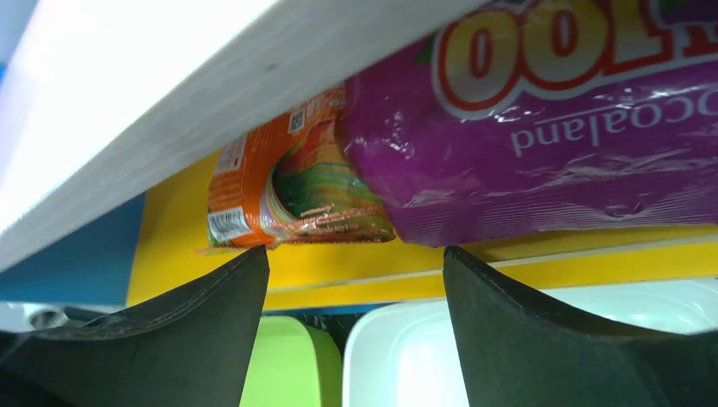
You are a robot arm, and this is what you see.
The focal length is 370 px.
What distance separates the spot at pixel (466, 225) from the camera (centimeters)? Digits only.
11.8

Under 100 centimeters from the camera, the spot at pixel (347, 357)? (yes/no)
Yes.

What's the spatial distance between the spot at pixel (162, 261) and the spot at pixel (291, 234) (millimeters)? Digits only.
218

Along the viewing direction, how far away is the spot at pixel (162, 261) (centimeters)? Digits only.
32.6

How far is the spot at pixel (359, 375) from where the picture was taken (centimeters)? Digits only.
41.6

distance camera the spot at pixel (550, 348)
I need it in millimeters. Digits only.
67

